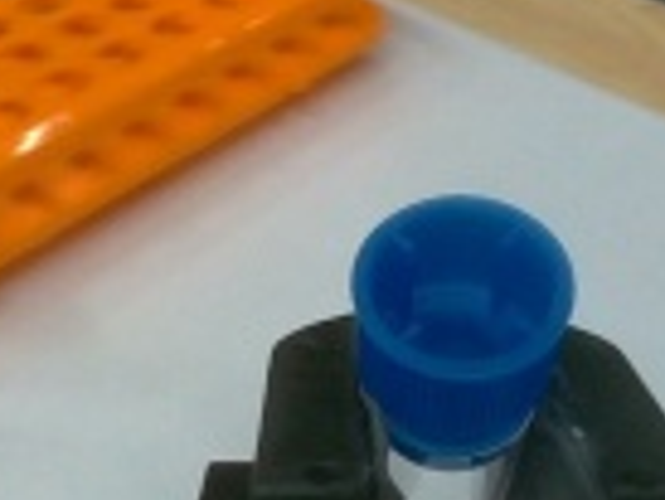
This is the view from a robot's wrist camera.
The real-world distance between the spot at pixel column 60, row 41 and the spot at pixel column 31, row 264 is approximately 72 mm.
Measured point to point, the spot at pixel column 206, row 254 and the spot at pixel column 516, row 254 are 262 mm apart.
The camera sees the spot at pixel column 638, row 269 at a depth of 325 mm.
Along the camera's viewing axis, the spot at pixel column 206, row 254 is 338 mm out.
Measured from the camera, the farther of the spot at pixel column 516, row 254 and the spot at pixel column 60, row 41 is the spot at pixel column 60, row 41.
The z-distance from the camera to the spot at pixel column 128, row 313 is 321 mm.
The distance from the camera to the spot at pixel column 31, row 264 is 338 mm.
